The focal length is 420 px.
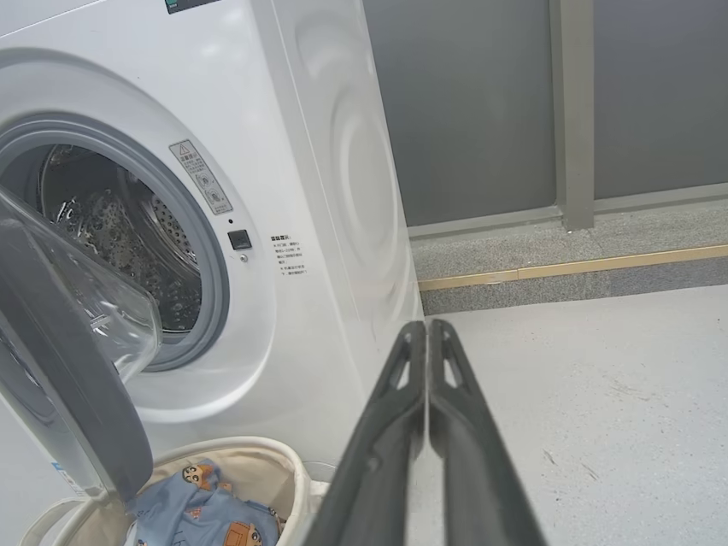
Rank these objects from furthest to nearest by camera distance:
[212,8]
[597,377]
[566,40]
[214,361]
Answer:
[566,40]
[597,377]
[214,361]
[212,8]

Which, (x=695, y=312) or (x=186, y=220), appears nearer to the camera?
(x=186, y=220)

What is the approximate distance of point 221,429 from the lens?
0.656 meters

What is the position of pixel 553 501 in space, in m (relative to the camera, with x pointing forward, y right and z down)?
(0.621, 0.303, 0.371)

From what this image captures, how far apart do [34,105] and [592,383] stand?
1.001 metres

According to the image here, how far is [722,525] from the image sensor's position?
50.1 centimetres

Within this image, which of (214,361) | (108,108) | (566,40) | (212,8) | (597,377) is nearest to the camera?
(212,8)

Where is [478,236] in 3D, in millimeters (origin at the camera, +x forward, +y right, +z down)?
(1444, 395, -130)

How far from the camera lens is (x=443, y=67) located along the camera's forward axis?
129.3cm

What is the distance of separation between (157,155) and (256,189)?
0.418ft

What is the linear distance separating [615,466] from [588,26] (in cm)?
113.4

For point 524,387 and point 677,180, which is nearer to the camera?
point 524,387

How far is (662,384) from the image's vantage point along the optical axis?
779 millimetres

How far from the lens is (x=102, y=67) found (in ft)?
1.563

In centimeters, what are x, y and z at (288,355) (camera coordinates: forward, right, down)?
(56.9, -9.7, 10.9)

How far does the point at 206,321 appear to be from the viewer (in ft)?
1.983

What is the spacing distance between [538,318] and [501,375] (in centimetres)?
26.6

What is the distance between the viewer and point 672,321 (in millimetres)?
951

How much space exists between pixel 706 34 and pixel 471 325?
1.090 meters

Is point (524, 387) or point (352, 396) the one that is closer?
point (352, 396)

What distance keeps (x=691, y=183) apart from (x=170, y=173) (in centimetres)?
151.8

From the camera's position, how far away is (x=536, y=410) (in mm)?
813

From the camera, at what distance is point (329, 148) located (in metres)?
0.555
